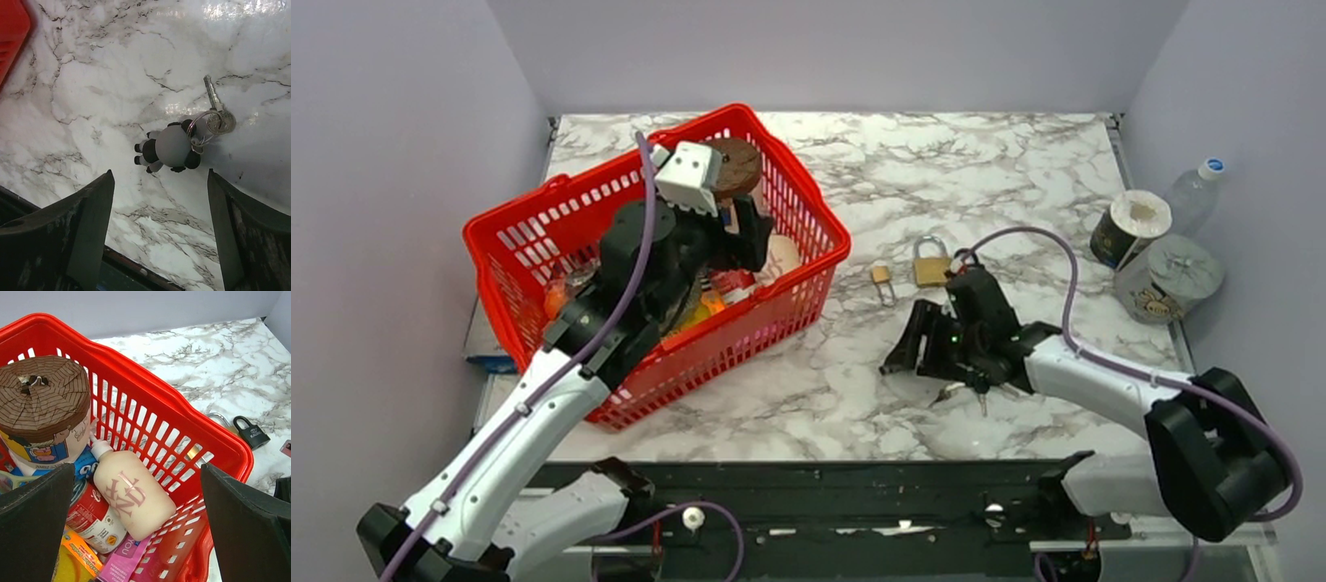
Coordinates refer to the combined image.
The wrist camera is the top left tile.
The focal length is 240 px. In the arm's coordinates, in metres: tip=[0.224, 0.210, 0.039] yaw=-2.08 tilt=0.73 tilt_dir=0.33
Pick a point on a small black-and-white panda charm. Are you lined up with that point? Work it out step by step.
Small black-and-white panda charm: pixel (172, 145)
Spot straight below the gripper: (181, 162)
Error right in the picture ≈ 0.007 m, after correcting for the viewing angle (in raw pixels, the point is left of the landing spot)
Error up in the picture ≈ 0.022 m
Picture right, in the arm's axes = (cos(yaw), sin(yaw)) = (cos(-2.08), sin(-2.08)) = (-0.487, -0.873)
Picture up, in the arm's axes = (-sin(yaw), cos(yaw)) = (0.873, -0.487)
Move = error right × picture right + error up × picture up = 0.007 × (-0.487, -0.873) + 0.022 × (0.873, -0.487) = (0.016, -0.017) m
New position = tip + move = (0.224, 0.210) + (0.016, -0.017) = (0.240, 0.193) m
Length of the move = √(0.016² + (-0.017)²) = 0.023 m
Lined up (within 0.02 m)? 0.023 ≥ 0.02, so no
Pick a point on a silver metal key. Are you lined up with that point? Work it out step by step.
Silver metal key: pixel (211, 92)
Spot straight below the gripper: (181, 162)
Error right in the picture ≈ 0.020 m
Error up in the picture ≈ 0.052 m
Picture right, in the arm's axes = (cos(yaw), sin(yaw)) = (cos(-2.08), sin(-2.08)) = (-0.487, -0.873)
Picture up, in the arm's axes = (-sin(yaw), cos(yaw)) = (0.873, -0.487)
Move = error right × picture right + error up × picture up = 0.020 × (-0.487, -0.873) + 0.052 × (0.873, -0.487) = (0.036, -0.043) m
New position = tip + move = (0.224, 0.210) + (0.036, -0.043) = (0.260, 0.167) m
Length of the move = √(0.036² + (-0.043)²) = 0.056 m
Lined up (within 0.02 m)? 0.056 ≥ 0.02, so no
